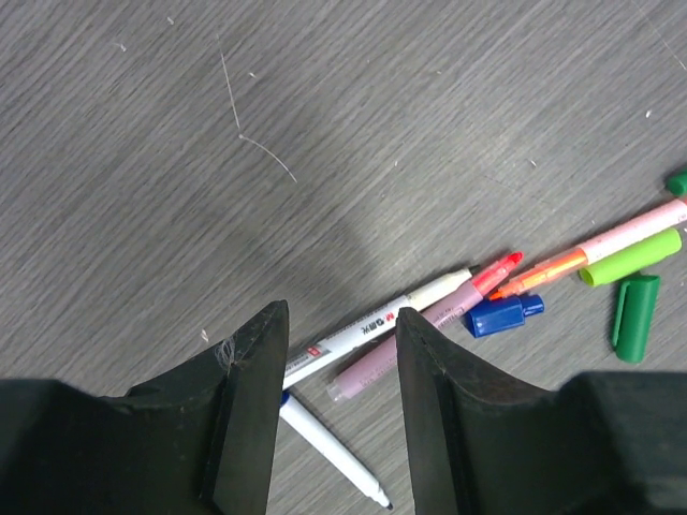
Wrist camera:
Prompt: If the frame were rotated by two half-turns, where would the little blue cap at [490, 317] sit relative to the lime-green cap at [642, 254], right or left?
Response: Left.

Prompt: Suppose wrapping paper unrolled sideways across the frame reached the little blue cap at [490, 317] first and the little green cap at [638, 294] second. Which edge, left or right, did it start at?
Response: Left.

Prompt: With x growing to the right, is centre_x minus the little green cap at [638, 294]'s x greater than zero?
Response: No.

